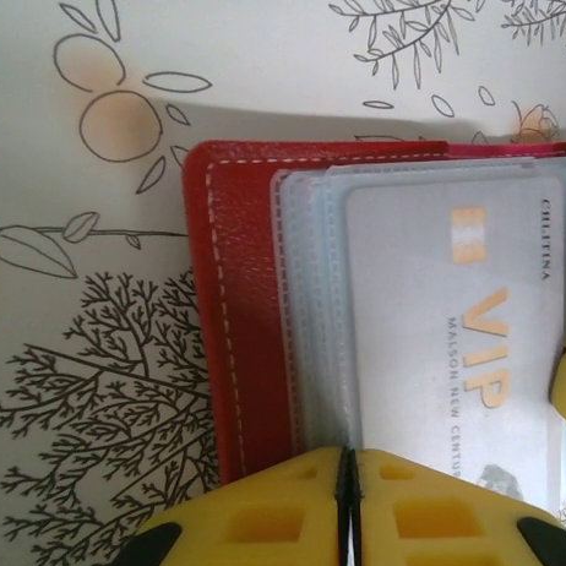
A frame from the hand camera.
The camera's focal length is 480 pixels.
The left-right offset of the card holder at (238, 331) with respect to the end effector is 0.019 m to the left.
